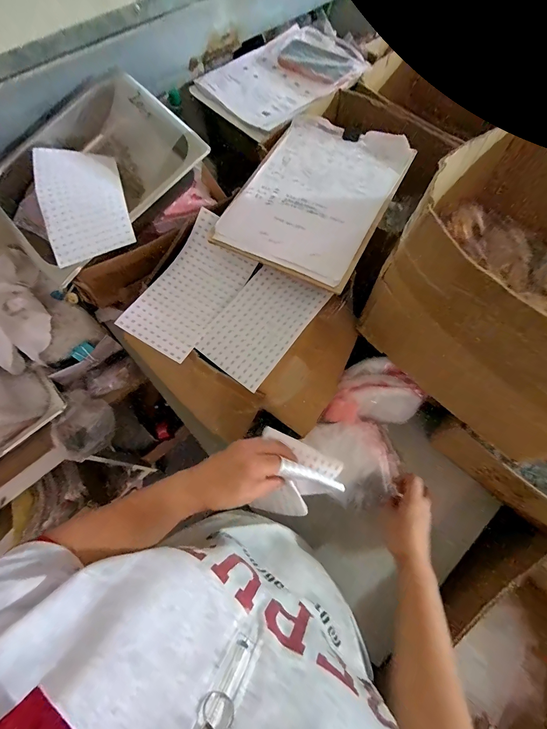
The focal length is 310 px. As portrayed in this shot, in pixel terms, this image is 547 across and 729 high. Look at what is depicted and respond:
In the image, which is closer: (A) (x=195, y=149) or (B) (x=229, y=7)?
(A) (x=195, y=149)

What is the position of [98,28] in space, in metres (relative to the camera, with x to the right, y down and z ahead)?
(-0.289, -0.555, 0.514)

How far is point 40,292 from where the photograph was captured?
668 mm

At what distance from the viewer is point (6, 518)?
2.476ft

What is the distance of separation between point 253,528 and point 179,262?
0.427 metres

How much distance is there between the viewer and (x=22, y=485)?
0.701 meters

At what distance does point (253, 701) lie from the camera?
0.702 feet

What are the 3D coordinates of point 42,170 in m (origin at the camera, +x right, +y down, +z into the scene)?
(-0.376, -0.316, 0.506)

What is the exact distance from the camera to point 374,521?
20.96 inches

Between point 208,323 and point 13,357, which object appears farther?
point 13,357

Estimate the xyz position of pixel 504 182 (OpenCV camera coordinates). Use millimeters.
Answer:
(327, -257, 439)

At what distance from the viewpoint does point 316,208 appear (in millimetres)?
506

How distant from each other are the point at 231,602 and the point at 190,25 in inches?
36.14

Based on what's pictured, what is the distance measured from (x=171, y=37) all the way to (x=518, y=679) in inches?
49.31

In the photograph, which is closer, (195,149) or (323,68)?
(195,149)

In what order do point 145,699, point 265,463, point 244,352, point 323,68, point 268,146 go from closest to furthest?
1. point 145,699
2. point 265,463
3. point 244,352
4. point 268,146
5. point 323,68

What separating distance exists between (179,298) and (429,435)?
507 mm

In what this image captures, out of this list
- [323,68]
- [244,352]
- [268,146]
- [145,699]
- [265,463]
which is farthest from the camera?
[323,68]

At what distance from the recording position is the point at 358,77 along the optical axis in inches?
25.01

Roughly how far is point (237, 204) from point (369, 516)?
568 millimetres

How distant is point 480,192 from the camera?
0.449m

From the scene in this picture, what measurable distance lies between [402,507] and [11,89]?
0.894 meters

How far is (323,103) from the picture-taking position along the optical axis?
63.2cm
